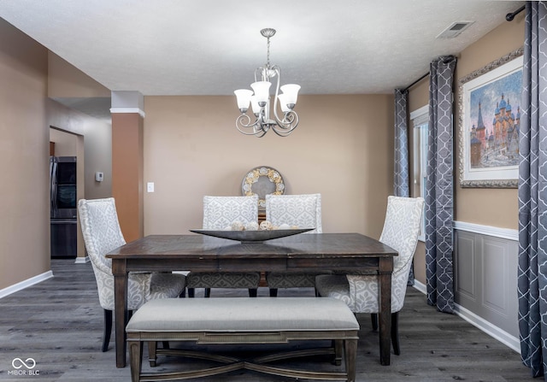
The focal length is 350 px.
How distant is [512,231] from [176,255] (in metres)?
2.33

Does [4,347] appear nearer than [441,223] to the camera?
Yes

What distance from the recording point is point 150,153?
4531 millimetres

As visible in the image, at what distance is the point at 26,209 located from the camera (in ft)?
13.5

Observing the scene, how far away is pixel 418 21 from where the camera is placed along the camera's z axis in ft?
8.30

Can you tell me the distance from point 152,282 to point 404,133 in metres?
3.28

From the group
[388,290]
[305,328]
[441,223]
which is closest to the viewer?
[305,328]

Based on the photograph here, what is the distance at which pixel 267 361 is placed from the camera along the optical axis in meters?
2.20

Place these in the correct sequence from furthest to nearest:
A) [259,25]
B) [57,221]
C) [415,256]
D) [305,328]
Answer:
[57,221], [415,256], [259,25], [305,328]

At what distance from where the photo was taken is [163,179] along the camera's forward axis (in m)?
4.54

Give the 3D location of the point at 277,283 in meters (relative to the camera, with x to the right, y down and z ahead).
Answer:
(0.03, 0.73, 2.77)

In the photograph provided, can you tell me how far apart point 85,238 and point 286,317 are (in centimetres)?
142

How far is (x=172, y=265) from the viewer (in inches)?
83.4

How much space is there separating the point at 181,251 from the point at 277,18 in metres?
1.72

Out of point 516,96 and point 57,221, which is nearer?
point 516,96

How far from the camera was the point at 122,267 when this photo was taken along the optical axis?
2.12m

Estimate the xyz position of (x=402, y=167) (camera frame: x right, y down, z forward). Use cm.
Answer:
(155, -29, 420)

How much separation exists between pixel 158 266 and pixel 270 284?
0.98m

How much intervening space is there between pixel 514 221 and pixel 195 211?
341cm

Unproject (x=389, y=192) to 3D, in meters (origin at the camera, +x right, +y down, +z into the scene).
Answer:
(1.50, 0.02, 4.54)

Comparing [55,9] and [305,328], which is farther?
[55,9]

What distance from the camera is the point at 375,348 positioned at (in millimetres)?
2492

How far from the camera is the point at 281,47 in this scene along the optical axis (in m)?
2.98
